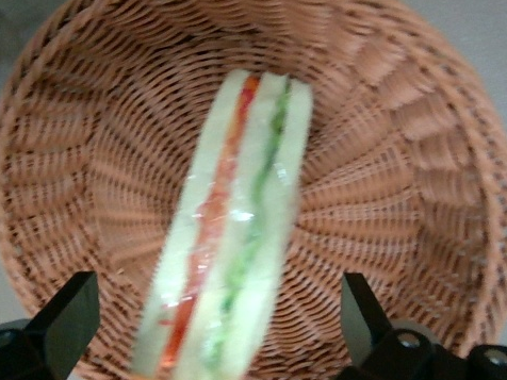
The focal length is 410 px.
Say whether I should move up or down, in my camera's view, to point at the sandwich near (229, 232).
Up
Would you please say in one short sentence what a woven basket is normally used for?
It is normally used for holding or carrying things.
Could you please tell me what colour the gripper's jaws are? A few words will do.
Black
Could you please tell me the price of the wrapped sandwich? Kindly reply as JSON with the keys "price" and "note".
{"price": null, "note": "The price can't be told from this photo."}
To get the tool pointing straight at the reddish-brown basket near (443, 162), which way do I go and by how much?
Right 108 millimetres / up 36 millimetres
